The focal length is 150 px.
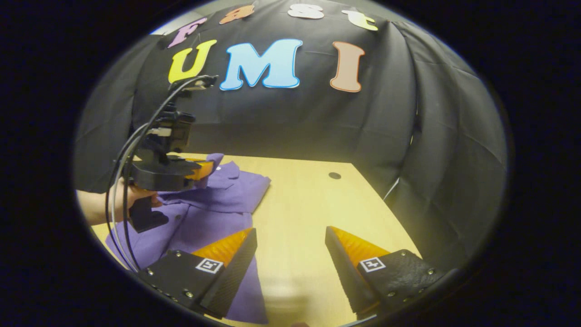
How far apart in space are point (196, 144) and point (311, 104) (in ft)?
1.940

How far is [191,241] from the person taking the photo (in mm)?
206

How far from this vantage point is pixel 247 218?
29.6 cm

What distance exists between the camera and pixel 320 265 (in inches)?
8.23

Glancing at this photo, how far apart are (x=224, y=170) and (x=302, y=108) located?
1.365ft

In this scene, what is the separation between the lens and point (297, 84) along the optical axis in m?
0.489

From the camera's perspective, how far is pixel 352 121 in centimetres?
59.9

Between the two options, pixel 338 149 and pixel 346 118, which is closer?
pixel 346 118

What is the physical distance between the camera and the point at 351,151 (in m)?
0.676

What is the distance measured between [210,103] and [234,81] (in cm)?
15.6

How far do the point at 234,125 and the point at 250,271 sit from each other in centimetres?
60.6

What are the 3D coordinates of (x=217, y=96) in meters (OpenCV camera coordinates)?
(-0.329, -0.361, 0.517)

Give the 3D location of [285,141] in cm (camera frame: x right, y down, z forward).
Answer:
(-2.4, -13.0, 63.5)

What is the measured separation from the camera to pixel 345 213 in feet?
1.155

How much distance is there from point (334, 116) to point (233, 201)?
21.37 inches

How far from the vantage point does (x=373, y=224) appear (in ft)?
1.006

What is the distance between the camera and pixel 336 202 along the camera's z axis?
0.395 meters

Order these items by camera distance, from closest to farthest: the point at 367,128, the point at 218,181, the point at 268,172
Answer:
the point at 218,181, the point at 268,172, the point at 367,128

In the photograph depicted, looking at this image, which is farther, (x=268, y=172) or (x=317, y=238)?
(x=268, y=172)

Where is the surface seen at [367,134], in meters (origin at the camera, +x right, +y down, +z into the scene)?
(0.363, -0.179, 0.608)

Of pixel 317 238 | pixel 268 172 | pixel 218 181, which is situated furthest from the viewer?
pixel 268 172

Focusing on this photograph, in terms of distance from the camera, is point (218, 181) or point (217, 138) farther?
point (217, 138)

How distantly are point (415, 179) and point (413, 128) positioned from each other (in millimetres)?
284
